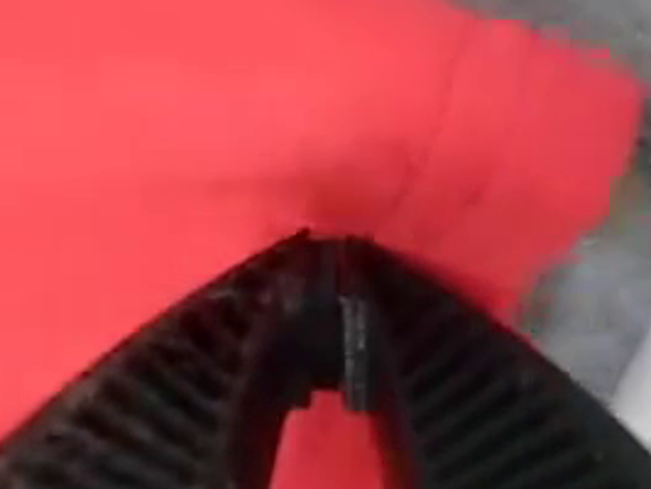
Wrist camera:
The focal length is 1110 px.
Q: How far into the scene is pixel 121,277, counting from the camera, in metres? Return JSON.
A: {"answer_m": 0.138}
Q: What distance separates pixel 390,250 from the camera, in metres? Return JSON.
A: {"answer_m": 0.131}
Q: What is the depth value of pixel 356,270, in metres? Return JSON.
A: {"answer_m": 0.128}
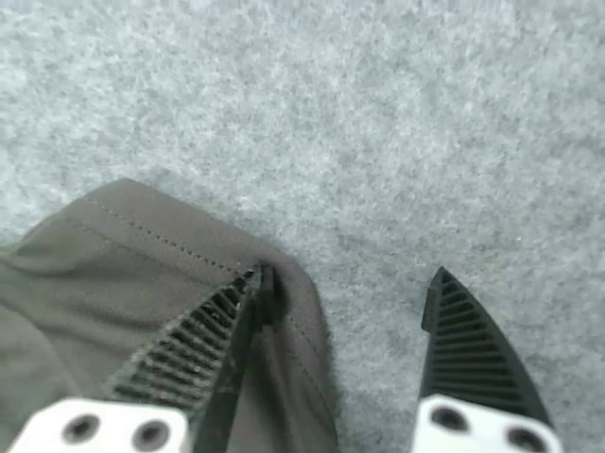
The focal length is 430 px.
Q: How far into the scene is pixel 313,400, counting from the camera, in metres? Return JSON.
A: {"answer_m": 0.126}
Q: What distance separates the dark shirt at 103,274 from the camera, in metres? Return JSON.
A: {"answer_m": 0.124}
Q: What is the depth value of pixel 24,46, in metres? Return JSON.
A: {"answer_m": 0.119}
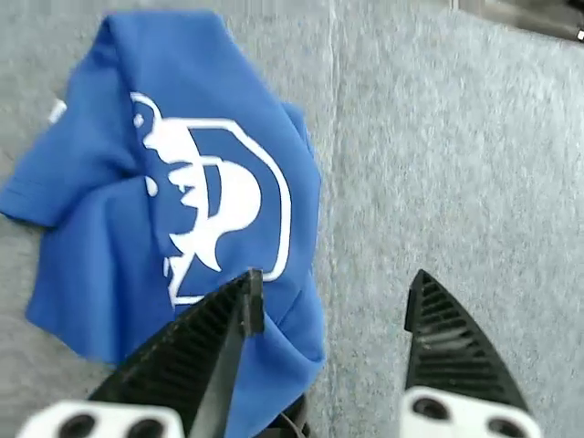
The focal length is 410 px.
Q: How far into the scene is pixel 462,130, counting from the camera, in metres? Return JSON.
A: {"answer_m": 0.343}
Q: What distance separates pixel 114,283 from the camera, in metres? Return JSON.
A: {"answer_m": 0.227}
Q: What is the depth value of the blue shirt at 109,210, in metres? Return JSON.
A: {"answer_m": 0.226}
